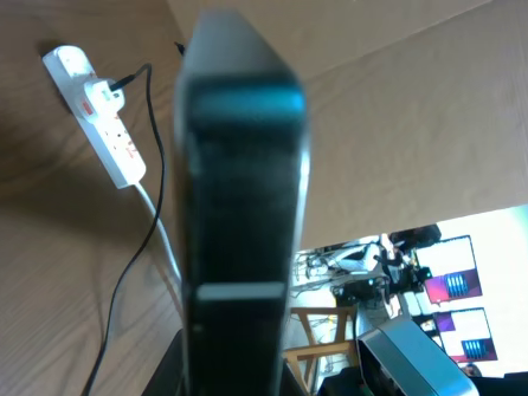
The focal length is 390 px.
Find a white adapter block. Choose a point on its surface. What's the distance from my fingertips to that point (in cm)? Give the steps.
Where the fingertips would meet: pixel (229, 349), depth ≈ 9.5 cm
White adapter block: pixel (95, 104), depth ≈ 49.7 cm
Forward = object depth - fingertip depth = 49.7 - 9.5 = 40.2 cm
Right of the fingertips ≈ -17.8 cm
Down from the fingertips ≈ -17.5 cm
Total distance = sqrt(forward^2 + right^2 + down^2) = sqrt(40.2^2 + (-17.8)^2 + (-17.5)^2) = 47.3 cm
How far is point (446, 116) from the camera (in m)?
0.766
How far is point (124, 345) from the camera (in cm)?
51.2
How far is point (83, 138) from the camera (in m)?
0.537
